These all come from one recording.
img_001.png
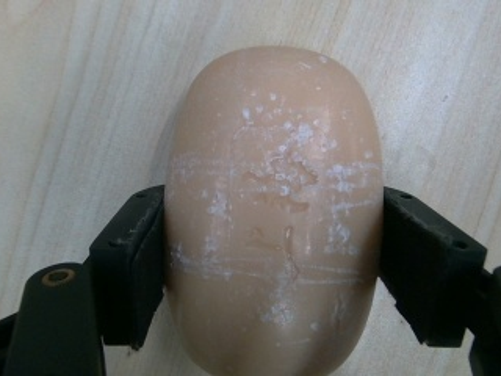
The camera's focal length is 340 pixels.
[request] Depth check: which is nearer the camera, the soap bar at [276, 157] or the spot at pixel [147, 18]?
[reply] the soap bar at [276, 157]
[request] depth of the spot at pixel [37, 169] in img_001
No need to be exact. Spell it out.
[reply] eleven centimetres
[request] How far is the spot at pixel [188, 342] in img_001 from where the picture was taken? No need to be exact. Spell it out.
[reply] eight centimetres
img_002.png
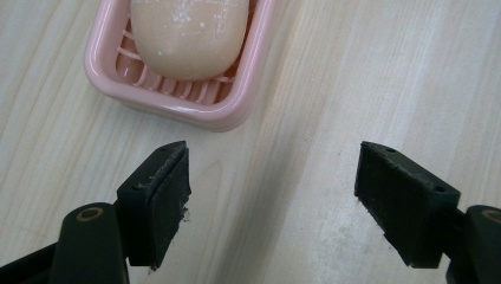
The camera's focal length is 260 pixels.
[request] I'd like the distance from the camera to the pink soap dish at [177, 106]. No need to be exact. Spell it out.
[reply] twelve centimetres
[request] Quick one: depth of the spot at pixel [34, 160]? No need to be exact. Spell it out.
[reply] sixteen centimetres
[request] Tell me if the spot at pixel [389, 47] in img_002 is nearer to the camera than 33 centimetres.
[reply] yes
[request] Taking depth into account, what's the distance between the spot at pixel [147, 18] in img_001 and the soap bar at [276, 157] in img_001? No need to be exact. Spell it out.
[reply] seven centimetres
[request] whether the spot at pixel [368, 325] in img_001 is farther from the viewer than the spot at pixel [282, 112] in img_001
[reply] yes
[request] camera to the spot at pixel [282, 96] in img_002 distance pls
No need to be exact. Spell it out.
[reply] fifteen centimetres
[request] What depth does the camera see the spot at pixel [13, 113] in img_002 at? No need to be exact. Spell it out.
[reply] sixteen centimetres
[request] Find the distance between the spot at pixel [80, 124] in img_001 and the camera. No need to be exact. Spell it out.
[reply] eleven centimetres
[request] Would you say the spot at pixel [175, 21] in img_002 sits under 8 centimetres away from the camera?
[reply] no
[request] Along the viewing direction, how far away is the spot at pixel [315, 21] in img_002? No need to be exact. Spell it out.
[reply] sixteen centimetres
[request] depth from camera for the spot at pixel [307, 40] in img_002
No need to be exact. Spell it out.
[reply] sixteen centimetres
